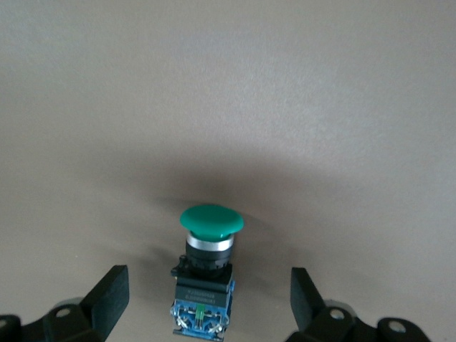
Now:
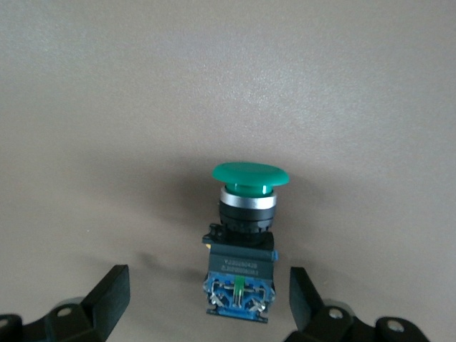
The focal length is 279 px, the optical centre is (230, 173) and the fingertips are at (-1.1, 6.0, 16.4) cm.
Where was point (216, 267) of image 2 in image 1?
[181, 296]
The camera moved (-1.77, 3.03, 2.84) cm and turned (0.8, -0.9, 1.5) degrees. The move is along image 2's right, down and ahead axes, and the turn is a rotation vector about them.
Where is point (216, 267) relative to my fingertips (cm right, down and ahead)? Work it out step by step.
Match in image 1: (181, 296)
Lens distortion: small
Corrected for the turn = (181, 296) rotated by (-0.8, 0.9, -1.5) degrees = (189, 302)
Shift in y = 302 - 267 = 35 px
Pixels from centre = 302 - 173 = 129 px
Depth = (focal length * move down - pixels from centre * move ahead) / shift = (279 * 3.03 - 129 * 2.84) / 35 = (845.37 - 366.36) / 35 = 479.01 / 35 = 13.7 cm
Right of the camera = (x - centre x) * depth / focal length = (216 - 230) * 13.7 / 279 = -0.7 cm
Down from the camera = (y - centre y) * depth / focal length = (267 - 173) * 13.7 / 279 = 4.6 cm
Offset = (right, down, depth) - fingertips = (-0.7, 4.6, 13.7) - (-1.1, 6.0, 16.4) = (0.4, -1.4, -2.7) cm
Would closing now pinch that exact spot? maybe
